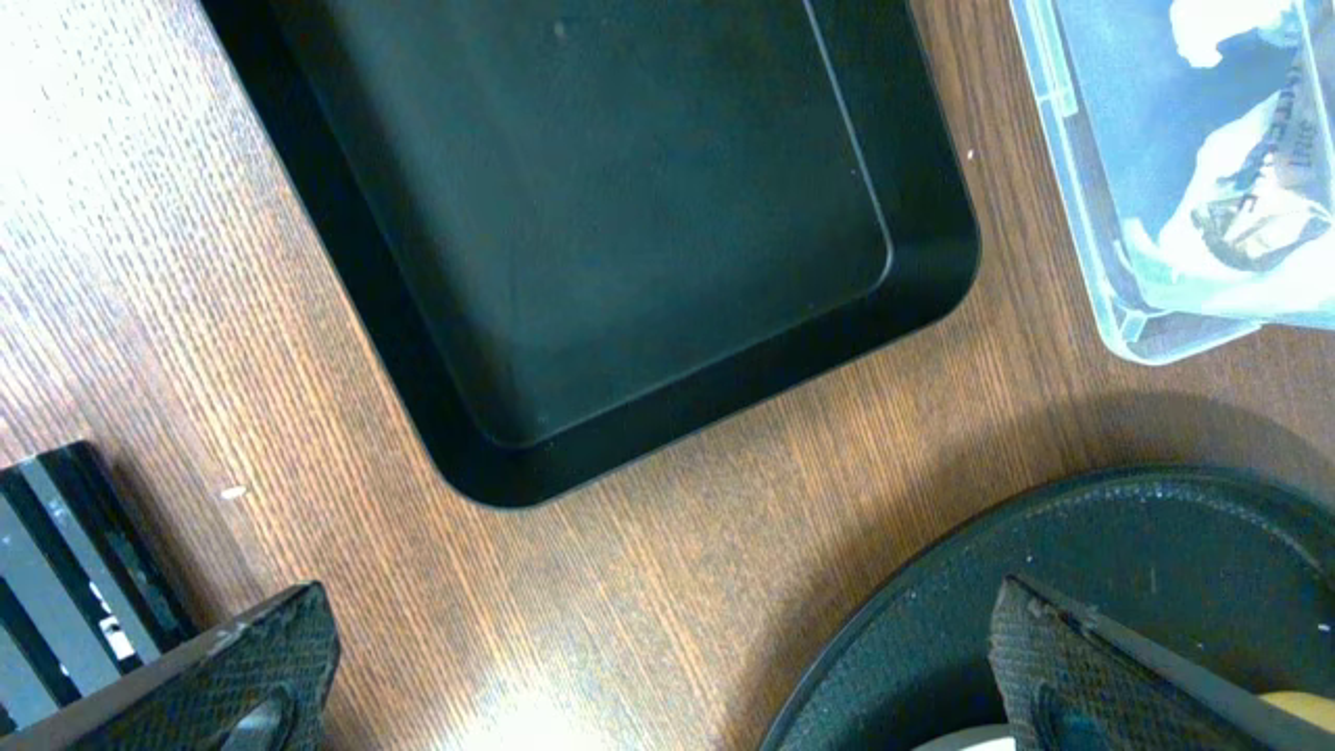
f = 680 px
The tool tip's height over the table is 157mm.
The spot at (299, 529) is 0mm above the table.
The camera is 245mm above the table.
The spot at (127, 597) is 16mm above the table.
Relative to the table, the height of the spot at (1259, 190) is 45mm.
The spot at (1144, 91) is 20mm above the table.
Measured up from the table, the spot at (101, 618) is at 18mm.
